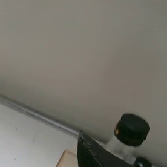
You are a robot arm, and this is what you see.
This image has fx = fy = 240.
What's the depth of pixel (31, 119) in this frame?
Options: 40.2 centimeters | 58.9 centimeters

58.9 centimeters

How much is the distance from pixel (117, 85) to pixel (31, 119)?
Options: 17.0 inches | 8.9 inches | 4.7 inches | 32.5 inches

8.9 inches

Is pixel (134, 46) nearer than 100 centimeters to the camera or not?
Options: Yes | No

Yes

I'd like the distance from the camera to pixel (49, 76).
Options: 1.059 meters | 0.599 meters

0.599 meters

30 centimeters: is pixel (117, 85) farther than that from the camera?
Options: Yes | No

Yes

